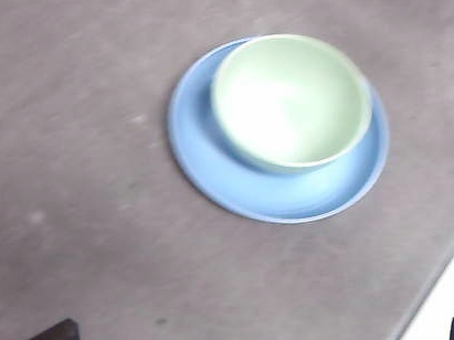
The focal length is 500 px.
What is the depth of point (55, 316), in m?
0.387
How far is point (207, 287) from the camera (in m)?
0.412
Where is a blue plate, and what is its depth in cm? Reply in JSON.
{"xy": [274, 198], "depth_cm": 45.1}
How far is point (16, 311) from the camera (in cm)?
38.5
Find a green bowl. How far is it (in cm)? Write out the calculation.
Position in the image: (292, 99)
Edges: (259, 37), (322, 163)
Size in the image = sqrt((322 - 259)^2 + (163 - 37)^2) = 141 px
True size: about 13.0 cm
Depth = focal length * true size / size in the image = 500 * 13.0 / 141 = 46.1 cm
